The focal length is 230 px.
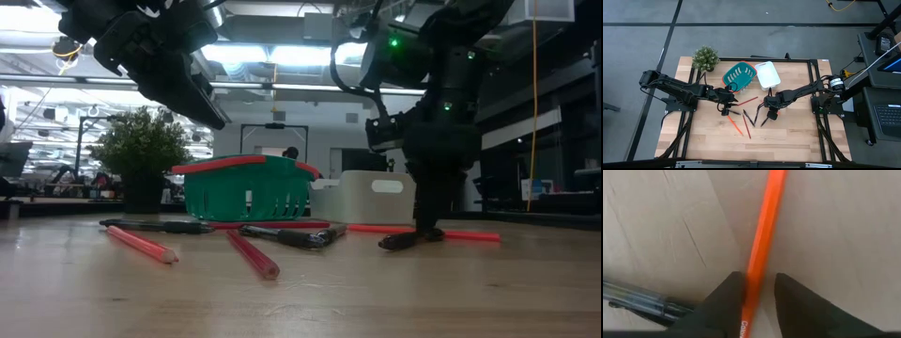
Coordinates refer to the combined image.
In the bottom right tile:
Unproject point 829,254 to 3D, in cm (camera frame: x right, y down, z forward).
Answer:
(3.5, 0.0, 10.6)

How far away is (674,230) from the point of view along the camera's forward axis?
102mm

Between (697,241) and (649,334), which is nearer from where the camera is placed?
(649,334)

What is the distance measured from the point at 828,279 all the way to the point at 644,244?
85 millimetres

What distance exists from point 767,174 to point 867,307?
0.076 meters

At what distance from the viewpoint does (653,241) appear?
103 mm

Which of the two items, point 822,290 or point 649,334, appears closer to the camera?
point 649,334

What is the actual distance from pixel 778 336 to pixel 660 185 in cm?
8.8

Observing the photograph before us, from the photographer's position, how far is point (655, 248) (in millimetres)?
103

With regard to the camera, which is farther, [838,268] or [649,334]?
[838,268]

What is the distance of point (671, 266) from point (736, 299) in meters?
0.044

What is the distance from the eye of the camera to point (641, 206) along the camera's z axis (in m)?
0.100

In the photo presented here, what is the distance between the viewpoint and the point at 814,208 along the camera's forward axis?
10.2 centimetres

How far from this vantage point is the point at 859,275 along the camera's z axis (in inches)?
4.25

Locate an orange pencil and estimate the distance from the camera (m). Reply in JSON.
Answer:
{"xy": [769, 213], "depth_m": 0.099}

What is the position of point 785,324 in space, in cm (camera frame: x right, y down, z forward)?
(1.3, 2.8, 9.4)

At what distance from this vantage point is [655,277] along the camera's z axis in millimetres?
106

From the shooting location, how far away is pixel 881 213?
0.103 meters
